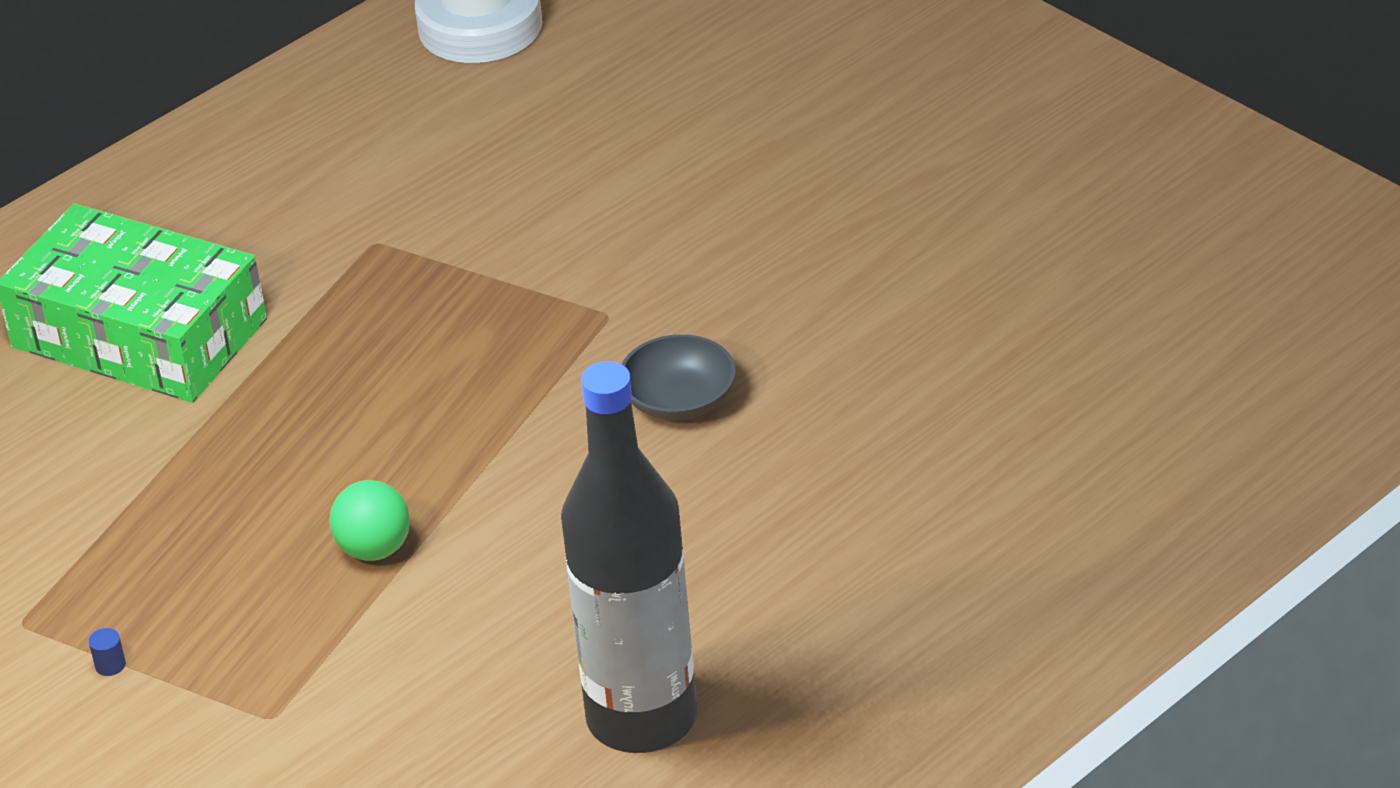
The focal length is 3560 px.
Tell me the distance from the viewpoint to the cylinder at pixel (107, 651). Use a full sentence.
From where the picture was taken, the cylinder at pixel (107, 651) is about 245 centimetres away.

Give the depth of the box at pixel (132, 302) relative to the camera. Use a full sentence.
From the lens, the box at pixel (132, 302) is about 266 centimetres away.

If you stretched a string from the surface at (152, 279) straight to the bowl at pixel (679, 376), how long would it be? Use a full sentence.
The 3D distance between the surface at (152, 279) and the bowl at pixel (679, 376) comes to 40 centimetres.

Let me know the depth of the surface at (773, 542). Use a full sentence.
The distance from the camera to the surface at (773, 542) is 252 centimetres.

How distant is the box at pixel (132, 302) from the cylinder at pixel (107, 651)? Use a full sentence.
The cylinder at pixel (107, 651) and the box at pixel (132, 302) sit about 33 centimetres from each other.

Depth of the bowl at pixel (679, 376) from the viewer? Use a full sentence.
From the lens, the bowl at pixel (679, 376) is about 266 centimetres away.

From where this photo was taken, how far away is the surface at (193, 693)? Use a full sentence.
The camera sees the surface at (193, 693) at a depth of 245 centimetres.

